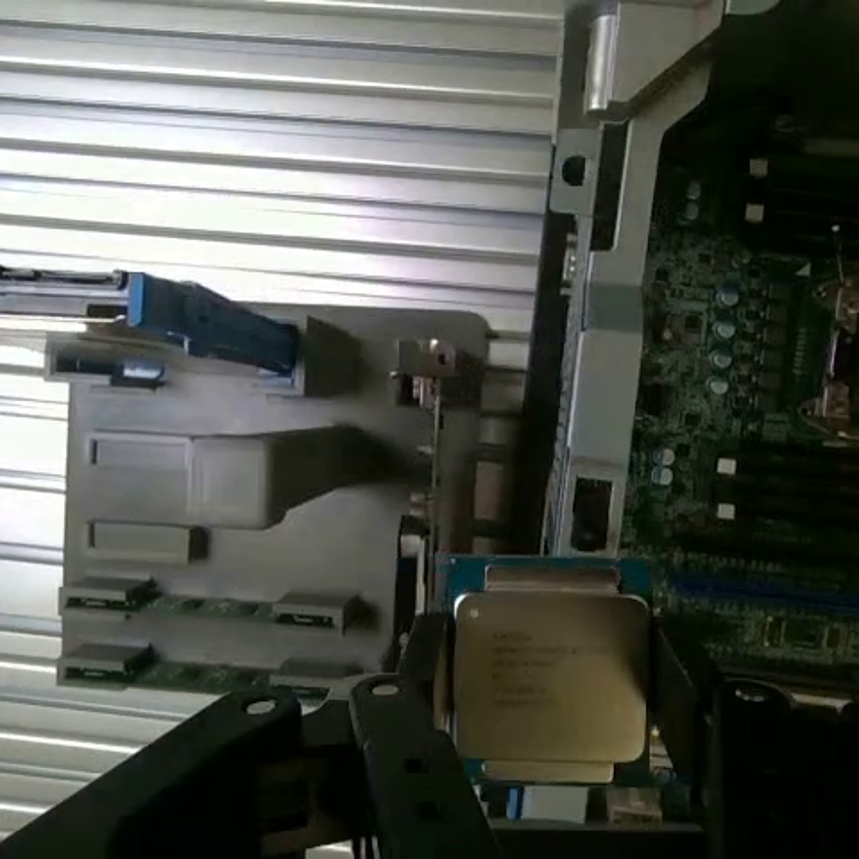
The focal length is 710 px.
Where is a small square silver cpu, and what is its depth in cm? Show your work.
Location: (550, 675)
Endpoints: (551, 593), (551, 781)
Size in the image = 781 - 593 = 188 px
True size ≈ 3.6 cm
Depth = focal length × true size / size in the image = 710 × 3.6 / 188 = 13.6 cm
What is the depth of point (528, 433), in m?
0.359
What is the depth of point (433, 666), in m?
0.117
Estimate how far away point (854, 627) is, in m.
0.336
